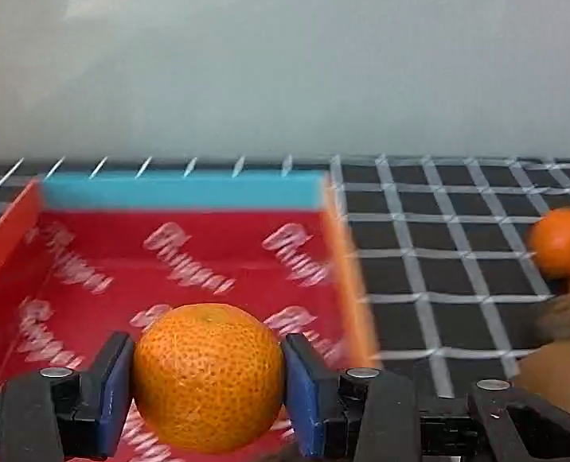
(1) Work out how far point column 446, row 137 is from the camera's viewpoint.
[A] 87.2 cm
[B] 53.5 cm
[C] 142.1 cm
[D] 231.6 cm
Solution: B
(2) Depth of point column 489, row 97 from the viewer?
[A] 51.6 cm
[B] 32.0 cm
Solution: A
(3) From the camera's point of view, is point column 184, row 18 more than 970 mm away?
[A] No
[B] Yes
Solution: A
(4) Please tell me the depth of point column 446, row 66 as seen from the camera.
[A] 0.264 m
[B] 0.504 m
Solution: B
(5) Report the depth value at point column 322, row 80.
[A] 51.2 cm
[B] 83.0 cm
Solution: A
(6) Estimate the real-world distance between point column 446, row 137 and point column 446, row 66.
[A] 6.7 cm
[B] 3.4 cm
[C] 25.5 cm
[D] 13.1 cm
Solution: A
